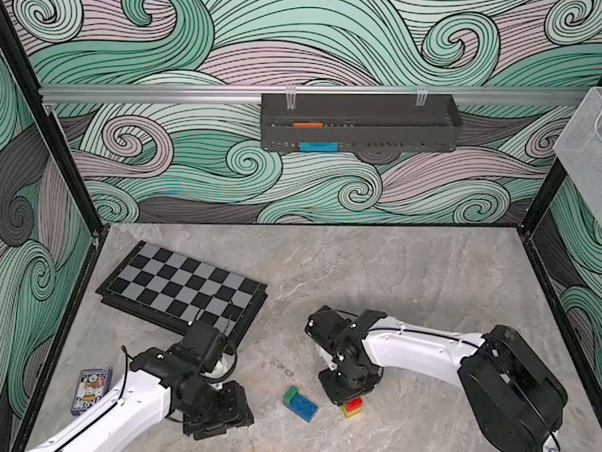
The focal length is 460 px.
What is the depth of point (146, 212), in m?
1.244
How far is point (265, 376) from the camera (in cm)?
95.7
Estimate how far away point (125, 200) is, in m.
1.219
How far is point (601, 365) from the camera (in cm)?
99.7
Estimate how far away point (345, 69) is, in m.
0.946
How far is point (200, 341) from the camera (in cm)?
67.6
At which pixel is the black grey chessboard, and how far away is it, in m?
(191, 298), 1.035 m
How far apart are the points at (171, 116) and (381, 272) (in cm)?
62.4
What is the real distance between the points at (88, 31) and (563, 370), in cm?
119.1
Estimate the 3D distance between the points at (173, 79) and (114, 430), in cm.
73.8
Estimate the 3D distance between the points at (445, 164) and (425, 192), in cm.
9.5
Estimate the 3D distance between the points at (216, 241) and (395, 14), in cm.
67.2
